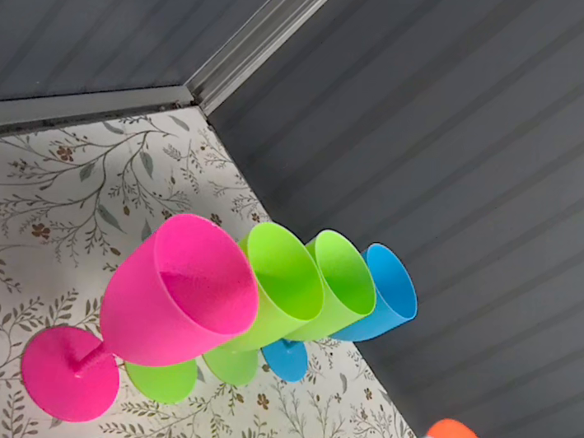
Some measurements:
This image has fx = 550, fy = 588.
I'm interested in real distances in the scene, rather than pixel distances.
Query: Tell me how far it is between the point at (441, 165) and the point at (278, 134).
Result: I get 23.9 cm.
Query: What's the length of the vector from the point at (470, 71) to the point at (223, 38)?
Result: Approximately 32.2 cm.
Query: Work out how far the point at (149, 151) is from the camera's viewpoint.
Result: Close to 66.8 cm.
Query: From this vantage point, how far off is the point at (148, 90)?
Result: It's roughly 75.2 cm from the lens.
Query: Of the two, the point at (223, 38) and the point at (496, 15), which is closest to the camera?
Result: The point at (496, 15), by the look of it.
